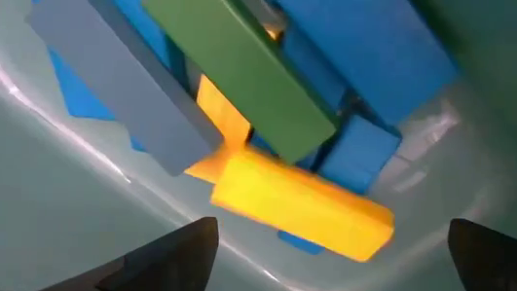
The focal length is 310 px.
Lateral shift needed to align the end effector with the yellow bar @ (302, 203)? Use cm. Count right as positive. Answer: -1.1
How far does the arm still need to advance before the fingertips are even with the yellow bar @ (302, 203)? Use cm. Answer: 1.9
